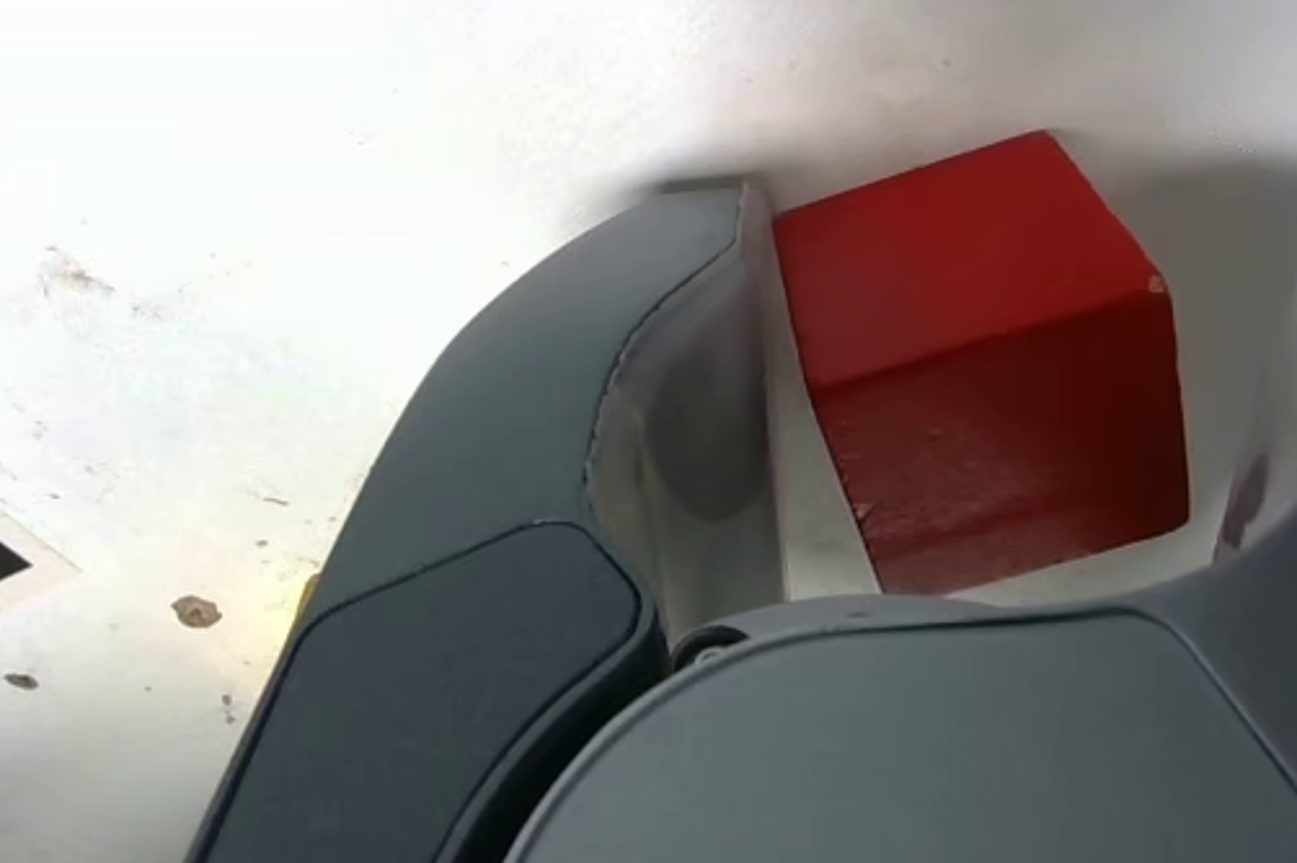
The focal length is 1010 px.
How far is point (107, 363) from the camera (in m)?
0.146
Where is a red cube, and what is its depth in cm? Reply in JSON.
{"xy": [983, 329], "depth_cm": 10.8}
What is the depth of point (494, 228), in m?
0.140
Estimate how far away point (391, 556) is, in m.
0.075
